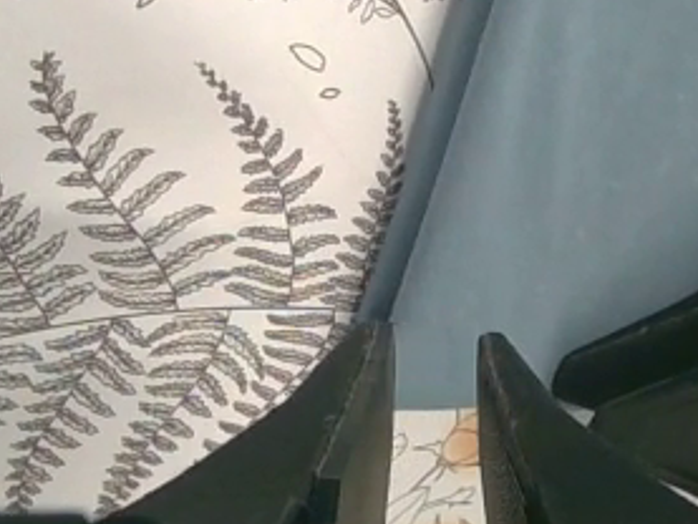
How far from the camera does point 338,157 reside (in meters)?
0.208

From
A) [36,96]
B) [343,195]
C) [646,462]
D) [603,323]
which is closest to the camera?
[36,96]

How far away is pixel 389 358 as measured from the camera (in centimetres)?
13.8

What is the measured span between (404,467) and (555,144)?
88 millimetres

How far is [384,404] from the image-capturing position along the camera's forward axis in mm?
127

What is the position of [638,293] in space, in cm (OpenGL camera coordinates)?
(7.8, -0.8, -25.9)

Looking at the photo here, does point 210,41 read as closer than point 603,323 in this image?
Yes

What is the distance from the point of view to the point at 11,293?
0.608 feet

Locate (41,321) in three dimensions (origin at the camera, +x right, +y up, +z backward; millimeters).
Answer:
(-57, -11, -190)

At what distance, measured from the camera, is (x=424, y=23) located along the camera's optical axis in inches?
8.16

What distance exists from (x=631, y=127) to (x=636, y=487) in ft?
0.576

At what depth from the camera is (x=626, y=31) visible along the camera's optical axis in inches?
9.22

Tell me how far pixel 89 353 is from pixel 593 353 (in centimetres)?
12.6

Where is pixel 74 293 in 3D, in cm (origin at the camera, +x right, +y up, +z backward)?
(-5.1, -0.6, -19.1)

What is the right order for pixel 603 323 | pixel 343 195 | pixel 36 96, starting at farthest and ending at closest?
pixel 603 323 → pixel 343 195 → pixel 36 96

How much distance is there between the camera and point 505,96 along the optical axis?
0.730ft

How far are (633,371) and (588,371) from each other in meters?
0.012

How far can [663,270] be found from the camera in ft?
0.856

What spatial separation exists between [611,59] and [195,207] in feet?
0.354

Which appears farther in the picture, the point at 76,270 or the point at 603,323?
the point at 603,323

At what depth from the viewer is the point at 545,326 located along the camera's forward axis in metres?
0.250

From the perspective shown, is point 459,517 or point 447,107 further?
point 459,517
